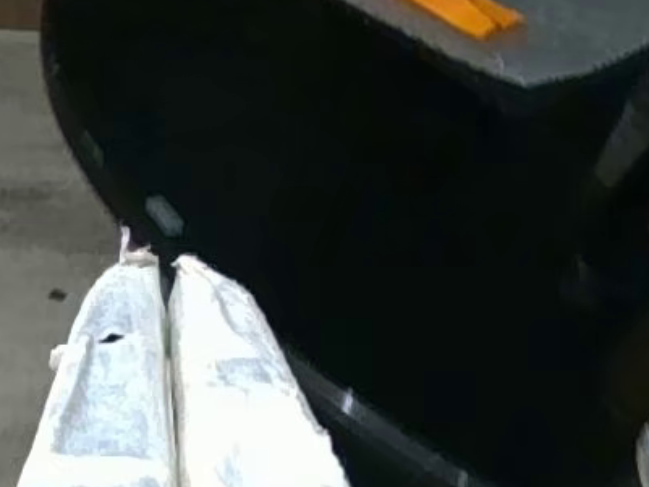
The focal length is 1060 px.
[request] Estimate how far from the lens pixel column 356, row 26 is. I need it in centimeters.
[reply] 74.6
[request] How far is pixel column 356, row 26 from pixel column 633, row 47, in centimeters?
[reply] 19.5
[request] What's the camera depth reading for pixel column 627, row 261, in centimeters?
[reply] 59.7
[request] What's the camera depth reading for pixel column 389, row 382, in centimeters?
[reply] 46.8
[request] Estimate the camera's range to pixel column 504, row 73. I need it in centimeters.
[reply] 72.6
